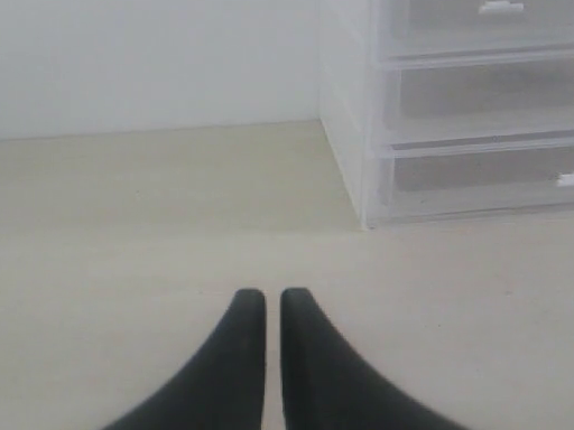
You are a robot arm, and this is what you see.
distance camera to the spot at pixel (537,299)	40.3 cm.
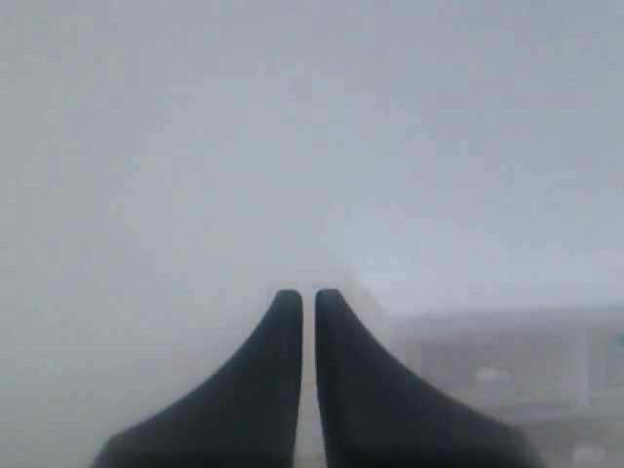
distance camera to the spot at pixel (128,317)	59.6 cm.
